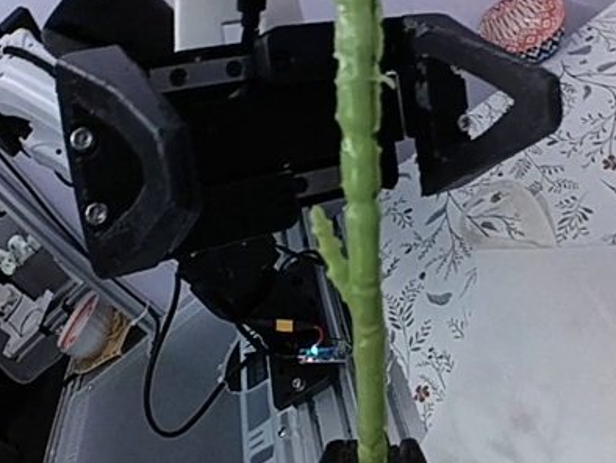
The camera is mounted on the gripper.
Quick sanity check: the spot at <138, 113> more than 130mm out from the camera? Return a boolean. false
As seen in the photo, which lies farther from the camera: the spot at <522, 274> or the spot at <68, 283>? spot at <68, 283>
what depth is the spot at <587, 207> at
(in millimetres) 394
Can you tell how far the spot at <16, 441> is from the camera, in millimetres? 2905
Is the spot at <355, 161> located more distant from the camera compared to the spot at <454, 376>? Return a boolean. false
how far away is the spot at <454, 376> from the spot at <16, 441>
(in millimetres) 3451
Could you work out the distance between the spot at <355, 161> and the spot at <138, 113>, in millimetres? 53
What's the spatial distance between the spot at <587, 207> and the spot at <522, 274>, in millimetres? 79
